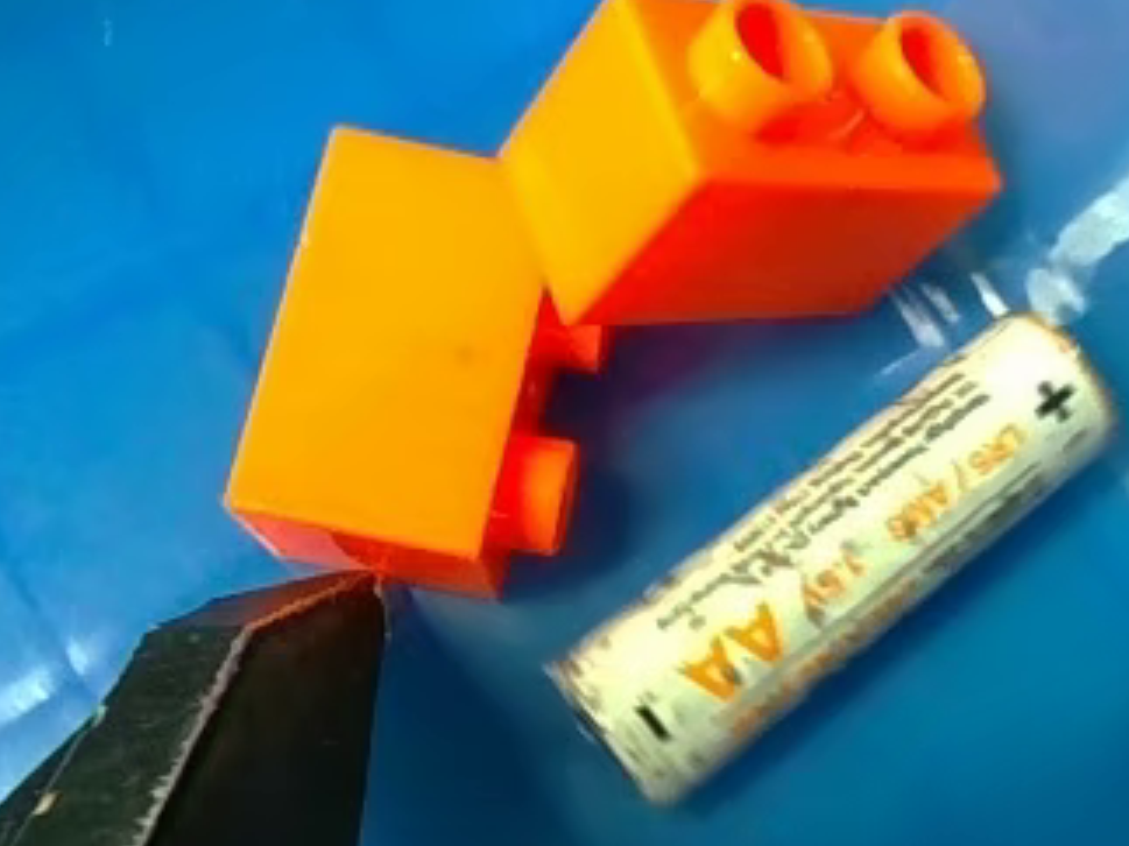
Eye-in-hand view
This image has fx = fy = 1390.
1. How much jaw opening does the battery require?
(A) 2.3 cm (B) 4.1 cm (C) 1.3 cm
(C)
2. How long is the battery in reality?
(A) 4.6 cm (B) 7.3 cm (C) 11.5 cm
(A)
